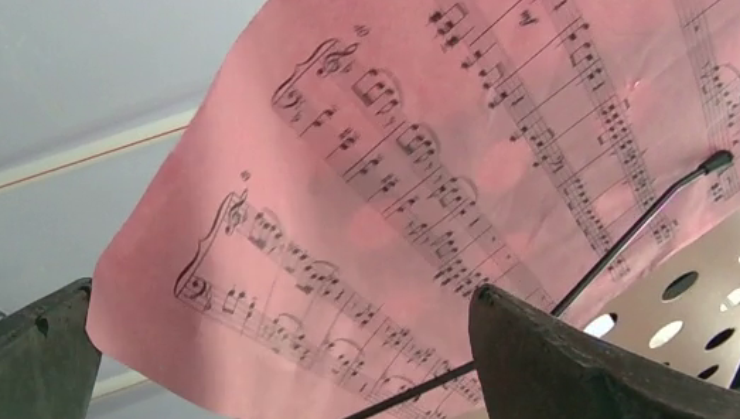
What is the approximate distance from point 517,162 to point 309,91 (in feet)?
0.262

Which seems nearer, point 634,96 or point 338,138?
point 338,138

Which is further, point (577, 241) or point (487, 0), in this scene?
point (577, 241)

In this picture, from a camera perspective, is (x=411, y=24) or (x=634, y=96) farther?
(x=634, y=96)

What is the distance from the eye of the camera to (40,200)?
30.35 inches

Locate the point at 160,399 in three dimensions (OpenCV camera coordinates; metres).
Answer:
(-0.354, 0.322, 0.994)

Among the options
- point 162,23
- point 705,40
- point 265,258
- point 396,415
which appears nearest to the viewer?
point 265,258

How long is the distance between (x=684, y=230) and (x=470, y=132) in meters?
0.138

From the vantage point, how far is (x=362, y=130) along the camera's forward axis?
0.512 ft

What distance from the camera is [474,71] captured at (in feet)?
0.540

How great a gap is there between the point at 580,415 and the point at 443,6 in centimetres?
9.6

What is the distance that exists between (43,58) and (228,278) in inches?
21.63

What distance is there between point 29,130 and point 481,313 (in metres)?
0.665

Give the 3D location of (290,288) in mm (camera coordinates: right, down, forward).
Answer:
(-22, 21, 164)

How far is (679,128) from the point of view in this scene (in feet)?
0.723

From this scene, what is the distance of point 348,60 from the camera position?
0.469 feet

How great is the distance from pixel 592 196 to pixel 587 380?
14.0cm

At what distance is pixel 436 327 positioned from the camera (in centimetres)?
21.9

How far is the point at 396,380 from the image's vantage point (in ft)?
0.716

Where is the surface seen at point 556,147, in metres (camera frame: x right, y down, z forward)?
(0.057, -0.019, 0.199)

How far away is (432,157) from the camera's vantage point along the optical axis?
0.174m

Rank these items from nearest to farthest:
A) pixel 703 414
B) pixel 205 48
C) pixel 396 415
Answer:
pixel 703 414, pixel 396 415, pixel 205 48

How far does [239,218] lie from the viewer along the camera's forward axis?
14.2cm
